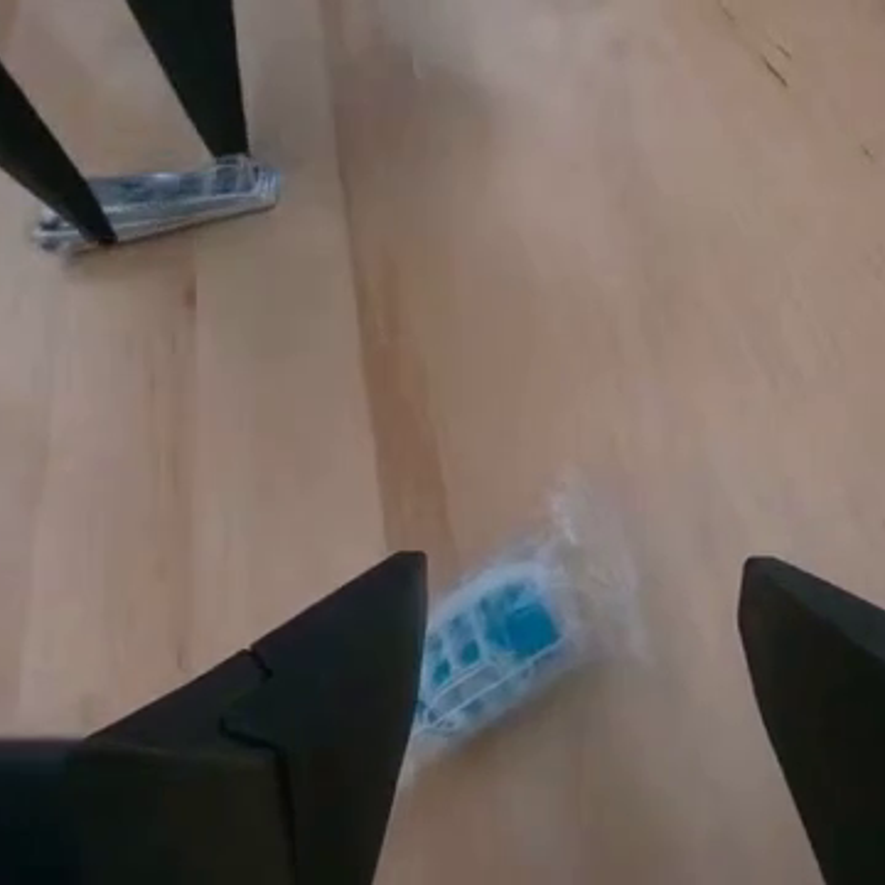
how far left-right is the silver nail clipper relative to the hand
Tell me briefly. Answer: 0.115 m to the left, more or less.
how far do the fingers have to go forward to get to the silver nail clipper
Tell me briefly. Answer: Around 0.139 m forward.
Give the up/down error between the gripper's forward axis and the silver nail clipper, measured in the wrist camera view. Tell me briefly. Answer: Target offset 0.041 m up.
